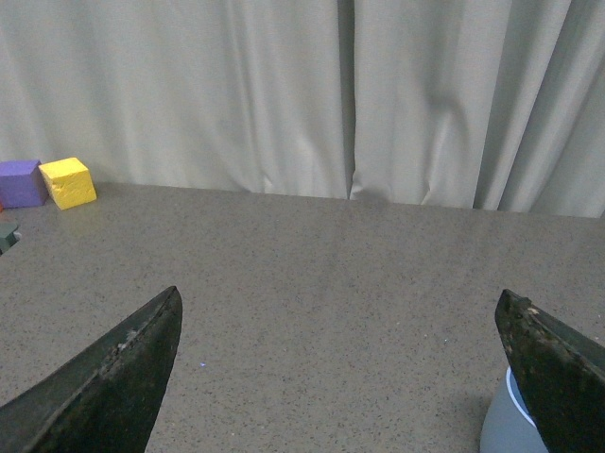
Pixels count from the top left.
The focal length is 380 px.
range offset point [558, 41] behind point [306, 364]: 6 in
point [483, 375] depth from viewpoint: 15 in
sensor-to-point [76, 267] distance: 20 in
point [464, 107] distance from lens: 23 in
point [295, 56] vs point [564, 201] nearer camera: point [295, 56]
